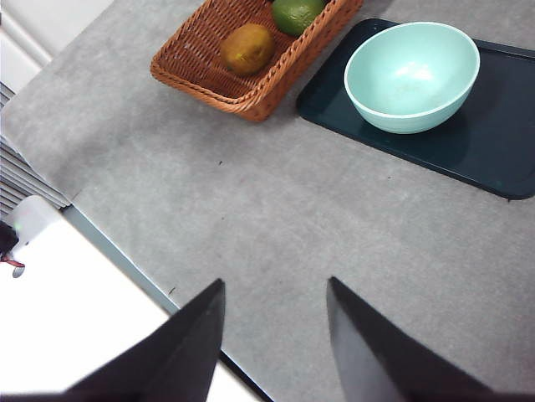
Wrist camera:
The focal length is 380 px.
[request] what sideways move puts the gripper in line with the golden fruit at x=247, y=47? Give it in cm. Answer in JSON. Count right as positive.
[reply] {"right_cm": -3.3}
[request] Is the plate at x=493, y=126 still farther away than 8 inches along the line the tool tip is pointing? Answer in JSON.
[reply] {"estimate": true}
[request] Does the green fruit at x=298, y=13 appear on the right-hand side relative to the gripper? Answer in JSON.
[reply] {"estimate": true}
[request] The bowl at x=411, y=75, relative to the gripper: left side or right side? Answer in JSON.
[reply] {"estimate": "right"}
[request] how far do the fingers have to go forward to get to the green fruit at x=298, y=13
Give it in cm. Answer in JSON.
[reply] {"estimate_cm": 40.1}
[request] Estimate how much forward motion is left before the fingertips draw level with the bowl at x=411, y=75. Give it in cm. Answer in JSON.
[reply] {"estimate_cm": 32.3}
